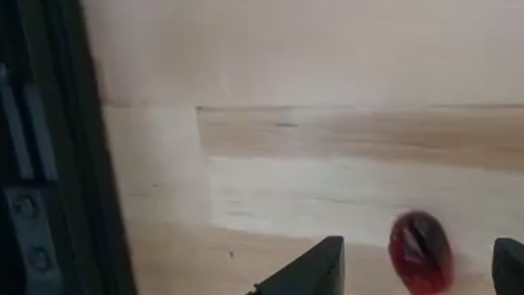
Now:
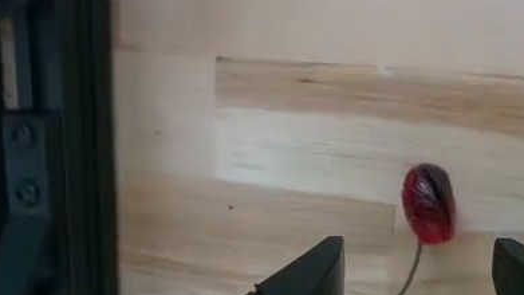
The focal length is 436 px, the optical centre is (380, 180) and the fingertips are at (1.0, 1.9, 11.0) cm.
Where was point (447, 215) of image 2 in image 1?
[438, 267]
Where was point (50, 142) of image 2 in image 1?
[50, 212]
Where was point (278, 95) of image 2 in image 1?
[260, 142]
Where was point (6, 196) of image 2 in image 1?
[22, 266]
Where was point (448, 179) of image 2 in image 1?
[439, 224]
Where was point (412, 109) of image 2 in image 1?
[395, 148]
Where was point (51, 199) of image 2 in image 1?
[60, 263]
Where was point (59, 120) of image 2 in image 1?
[56, 189]
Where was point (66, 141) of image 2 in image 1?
[67, 207]
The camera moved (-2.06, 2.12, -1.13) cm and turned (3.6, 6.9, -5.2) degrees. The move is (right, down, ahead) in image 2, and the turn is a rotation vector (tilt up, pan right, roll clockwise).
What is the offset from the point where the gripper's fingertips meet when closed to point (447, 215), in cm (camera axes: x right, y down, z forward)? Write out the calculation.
Match in image 1: (438, 267)
Lens distortion: small
With the camera's turn undone = (438, 267) rotated by (-3.6, -6.9, 5.2) degrees = (376, 298)
Shift in y = 298 − 215 = 83 px
Pixels from centre = 298 − 180 = 118 px
Depth = (focal length × move down − pixels from centre × move ahead) ÷ shift = (436 × 2.12 − 118 × (-1.13)) ÷ 83 = (924.32 − (-133.34)) ÷ 83 = 1057.66 ÷ 83 = 12.7 cm
Right of the camera = (x − centre x) × depth ÷ focal length = (447 − 380) × 12.7 ÷ 436 = 2.0 cm
Down from the camera = (y − centre y) × depth ÷ focal length = (215 − 180) × 12.7 ÷ 436 = 1.0 cm
From the fingertips = (right, down, depth) − fingertips = (2.0, 1.0, 12.7) − (1.0, 1.9, 11.0) = (1.0, -0.9, 1.7) cm
If I closed now, would that point be between the fingertips? no
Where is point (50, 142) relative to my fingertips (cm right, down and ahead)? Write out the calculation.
Match in image 1: (50, 212)
Lens distortion: small
With the camera's turn undone = (50, 212) rotated by (-3.6, -6.9, 5.2) degrees = (-46, 209)
Shift in x = -46 − 50 = -96 px
Pixels from centre = -46 − 380 = -426 px
Depth = (focal length × move right − pixels from centre × move ahead) ÷ shift = (436 × (-2.06) − (-426) × (-1.13)) ÷ (-96) = (-898.16 − 481.38) ÷ (-96) = -1379.54 ÷ (-96) = 14.4 cm
Right of the camera ≈ -11.1 cm
Down from the camera ≈ -1.3 cm
From the fingertips = (right, down, depth) − fingertips = (-11.1, -1.3, 14.4) − (1.0, 1.9, 11.0) = (-12.1, -3.2, 3.4) cm
If I closed now, would that point be between the fingertips? no
